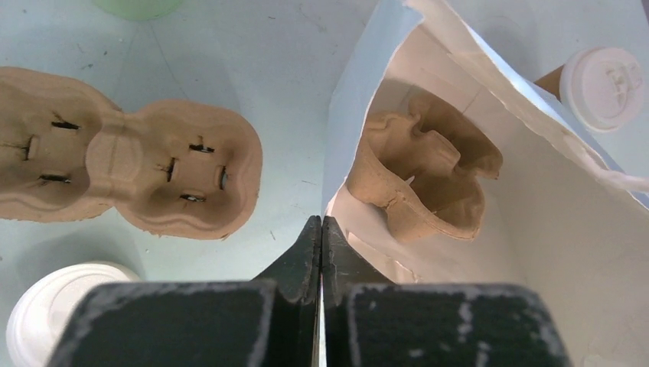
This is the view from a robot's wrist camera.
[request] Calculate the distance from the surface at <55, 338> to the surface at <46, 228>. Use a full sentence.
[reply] The surface at <55, 338> and the surface at <46, 228> are 3.8 in apart.
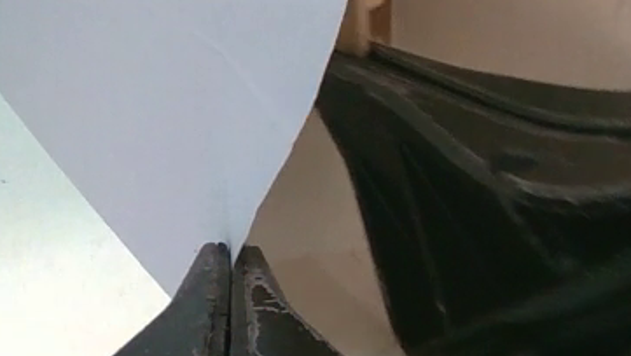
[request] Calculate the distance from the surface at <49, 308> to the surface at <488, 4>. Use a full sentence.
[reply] The surface at <49, 308> and the surface at <488, 4> are 9.4 in apart.
